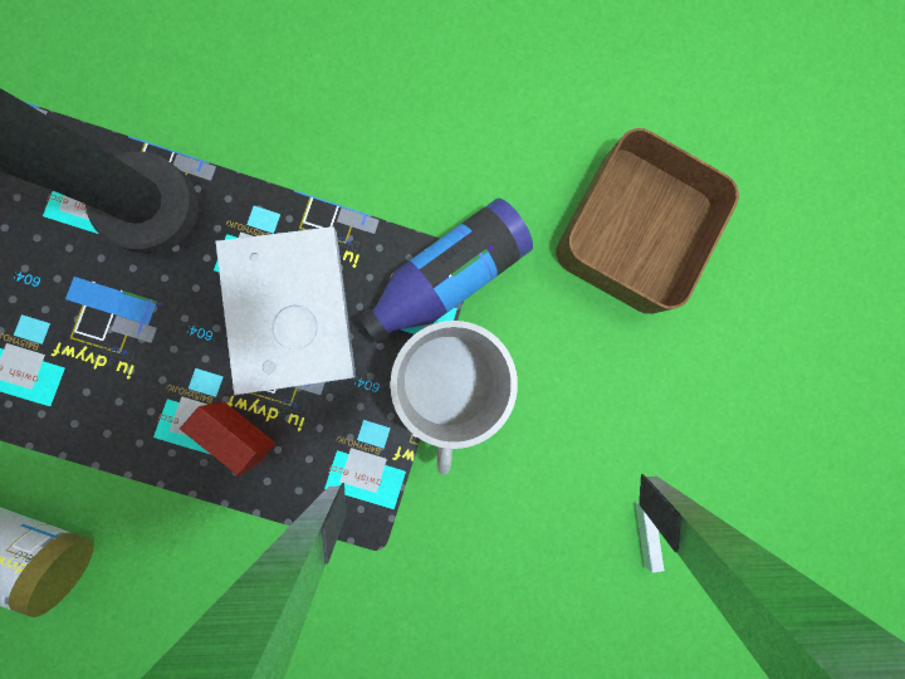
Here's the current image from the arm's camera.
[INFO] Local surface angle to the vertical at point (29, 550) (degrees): 39
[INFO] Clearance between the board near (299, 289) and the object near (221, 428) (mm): 14
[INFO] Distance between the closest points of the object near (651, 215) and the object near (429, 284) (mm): 32
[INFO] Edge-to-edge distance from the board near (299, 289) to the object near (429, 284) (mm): 16
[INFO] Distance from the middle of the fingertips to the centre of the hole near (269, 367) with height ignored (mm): 159
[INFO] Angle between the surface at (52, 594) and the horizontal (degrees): 90
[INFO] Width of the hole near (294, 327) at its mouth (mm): 41
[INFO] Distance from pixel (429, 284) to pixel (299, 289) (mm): 125
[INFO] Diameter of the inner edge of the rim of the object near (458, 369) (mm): 88
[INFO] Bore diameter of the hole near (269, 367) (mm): 12
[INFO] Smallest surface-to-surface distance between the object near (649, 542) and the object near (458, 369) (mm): 169
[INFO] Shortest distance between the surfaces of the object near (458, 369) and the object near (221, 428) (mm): 122
